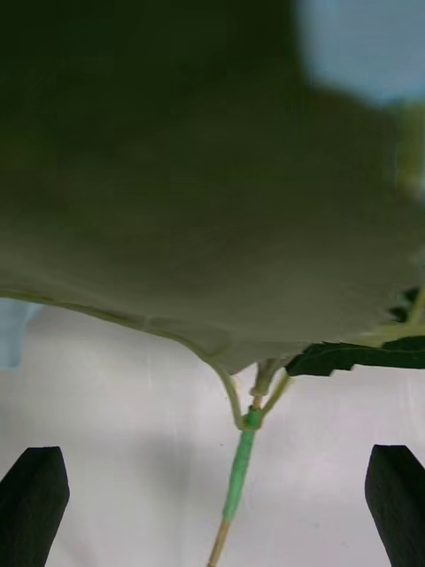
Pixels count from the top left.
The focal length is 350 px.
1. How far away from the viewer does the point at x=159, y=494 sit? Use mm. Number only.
152
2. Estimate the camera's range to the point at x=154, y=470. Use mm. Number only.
150
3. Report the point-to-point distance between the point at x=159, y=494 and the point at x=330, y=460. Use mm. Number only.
75
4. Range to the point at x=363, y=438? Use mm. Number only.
138
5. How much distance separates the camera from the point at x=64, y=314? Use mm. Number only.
142
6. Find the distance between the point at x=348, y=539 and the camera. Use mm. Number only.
146
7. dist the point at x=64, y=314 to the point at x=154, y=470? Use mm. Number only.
78
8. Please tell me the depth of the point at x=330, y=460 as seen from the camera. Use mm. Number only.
141
